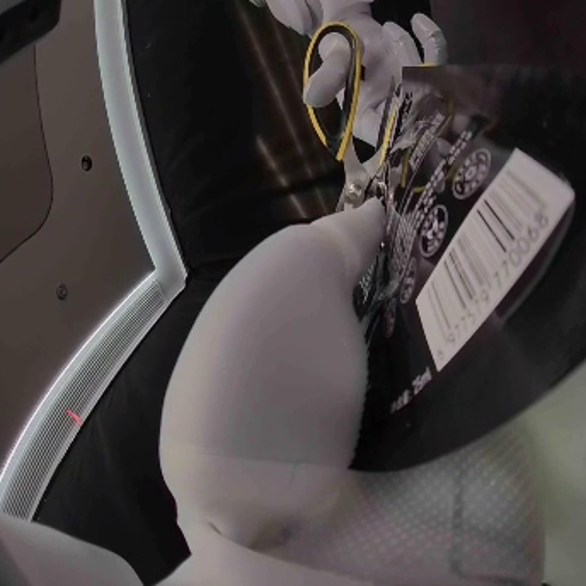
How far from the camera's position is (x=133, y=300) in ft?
4.208

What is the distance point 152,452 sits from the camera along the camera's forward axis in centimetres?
74.6

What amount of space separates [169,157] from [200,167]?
240mm

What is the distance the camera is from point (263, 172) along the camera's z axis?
3.649 ft

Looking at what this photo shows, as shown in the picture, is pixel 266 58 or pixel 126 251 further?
pixel 126 251

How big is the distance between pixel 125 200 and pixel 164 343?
699 millimetres

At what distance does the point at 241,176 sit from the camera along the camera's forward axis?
3.792 feet

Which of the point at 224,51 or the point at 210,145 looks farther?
the point at 210,145

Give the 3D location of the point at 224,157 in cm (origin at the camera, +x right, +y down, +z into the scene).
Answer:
(-38.0, -55.9, 113.0)

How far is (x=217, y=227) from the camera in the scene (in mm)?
1365

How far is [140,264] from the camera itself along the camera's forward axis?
4.298 feet

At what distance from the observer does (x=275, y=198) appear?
1.165 metres

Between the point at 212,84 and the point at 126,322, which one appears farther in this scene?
the point at 126,322

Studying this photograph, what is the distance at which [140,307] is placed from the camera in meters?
1.325

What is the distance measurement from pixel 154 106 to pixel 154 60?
0.707ft

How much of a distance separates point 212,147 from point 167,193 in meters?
0.456

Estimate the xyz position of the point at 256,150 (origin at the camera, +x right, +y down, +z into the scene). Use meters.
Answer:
(-0.196, -0.556, 1.065)
